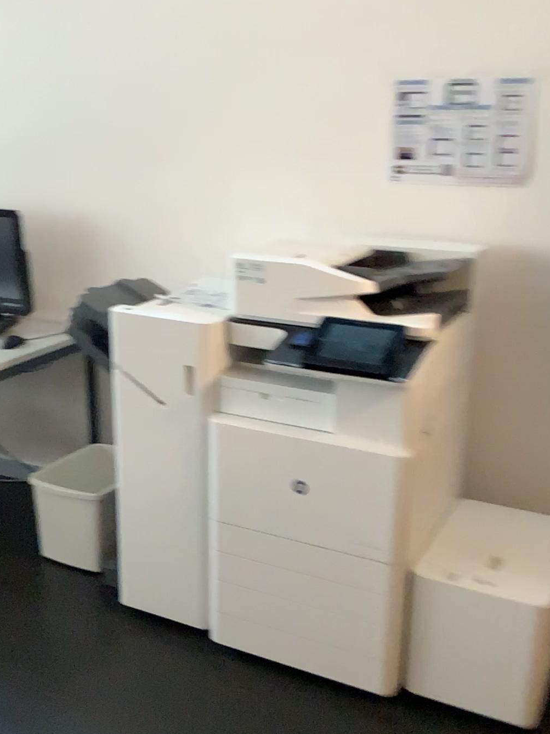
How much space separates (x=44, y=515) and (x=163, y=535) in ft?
2.97

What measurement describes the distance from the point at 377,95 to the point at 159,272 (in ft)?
3.36

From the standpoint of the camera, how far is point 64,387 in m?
3.59

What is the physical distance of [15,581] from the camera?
2968 millimetres

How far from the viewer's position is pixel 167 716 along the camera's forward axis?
2.32 metres

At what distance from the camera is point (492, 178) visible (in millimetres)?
2642

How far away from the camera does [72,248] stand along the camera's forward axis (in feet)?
11.1

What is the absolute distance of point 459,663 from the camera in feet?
7.44

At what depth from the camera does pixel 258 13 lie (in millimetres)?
2835

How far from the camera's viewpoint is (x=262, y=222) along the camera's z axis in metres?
3.01

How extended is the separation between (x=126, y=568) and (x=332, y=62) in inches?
68.3

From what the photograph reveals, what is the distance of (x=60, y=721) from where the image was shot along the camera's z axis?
2287 millimetres

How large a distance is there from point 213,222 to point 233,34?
2.04 feet

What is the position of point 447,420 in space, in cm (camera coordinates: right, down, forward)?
(44, 14, 224)

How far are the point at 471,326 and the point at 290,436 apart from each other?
1.91ft

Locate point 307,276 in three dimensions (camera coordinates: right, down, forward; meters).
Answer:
(0.09, -0.24, 2.34)

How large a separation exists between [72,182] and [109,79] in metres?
0.41

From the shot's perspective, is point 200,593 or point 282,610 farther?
point 200,593

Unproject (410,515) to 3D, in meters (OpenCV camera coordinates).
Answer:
(0.34, 0.37, 2.17)
